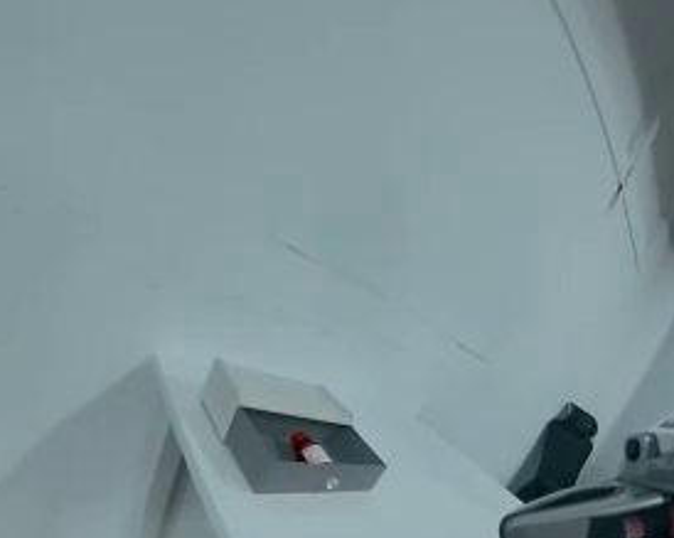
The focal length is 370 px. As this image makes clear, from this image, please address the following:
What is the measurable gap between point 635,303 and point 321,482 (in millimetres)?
2631

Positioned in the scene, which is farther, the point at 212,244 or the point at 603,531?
the point at 212,244

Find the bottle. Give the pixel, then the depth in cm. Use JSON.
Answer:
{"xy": [306, 443], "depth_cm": 52.2}

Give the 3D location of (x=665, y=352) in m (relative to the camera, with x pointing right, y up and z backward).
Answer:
(2.261, -0.398, -1.982)

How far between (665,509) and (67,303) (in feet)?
2.63

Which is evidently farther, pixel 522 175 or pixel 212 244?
pixel 522 175

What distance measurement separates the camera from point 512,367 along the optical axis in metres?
1.40

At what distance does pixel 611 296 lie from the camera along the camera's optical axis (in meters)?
1.78

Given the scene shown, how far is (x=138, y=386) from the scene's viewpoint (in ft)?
2.21

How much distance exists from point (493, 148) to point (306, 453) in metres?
0.95

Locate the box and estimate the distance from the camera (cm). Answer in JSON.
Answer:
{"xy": [261, 394], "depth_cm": 56.7}

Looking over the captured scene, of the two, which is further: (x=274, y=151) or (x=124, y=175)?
(x=274, y=151)

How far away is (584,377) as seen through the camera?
1.91 m

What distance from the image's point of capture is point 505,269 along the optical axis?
3.911 ft

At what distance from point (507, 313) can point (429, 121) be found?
28.79 inches

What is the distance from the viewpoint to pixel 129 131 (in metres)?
0.61

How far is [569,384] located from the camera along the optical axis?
1.80 metres

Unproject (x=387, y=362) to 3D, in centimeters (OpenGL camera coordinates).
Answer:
(14.0, -25.6, -101.2)

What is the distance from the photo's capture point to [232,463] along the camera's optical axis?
16.77 inches
